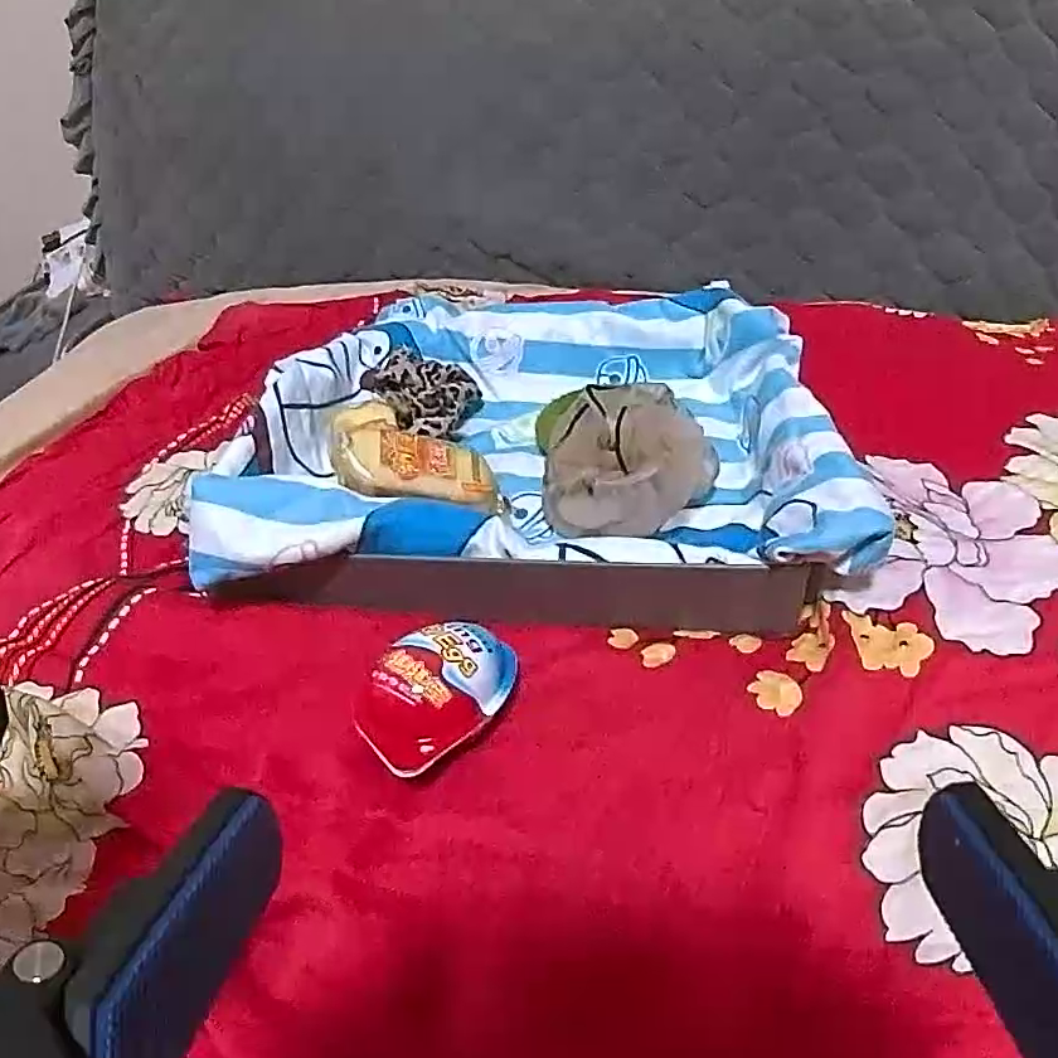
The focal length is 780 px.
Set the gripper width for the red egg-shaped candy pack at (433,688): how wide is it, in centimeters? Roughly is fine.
5 cm

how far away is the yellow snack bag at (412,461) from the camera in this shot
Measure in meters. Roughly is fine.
0.37 m

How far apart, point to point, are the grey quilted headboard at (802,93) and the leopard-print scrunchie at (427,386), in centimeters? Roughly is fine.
45 cm

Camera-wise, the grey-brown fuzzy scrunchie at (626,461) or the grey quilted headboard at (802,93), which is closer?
the grey-brown fuzzy scrunchie

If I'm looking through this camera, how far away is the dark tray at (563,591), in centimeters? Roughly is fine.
34 cm

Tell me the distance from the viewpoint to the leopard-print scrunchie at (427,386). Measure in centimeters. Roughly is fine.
47 cm

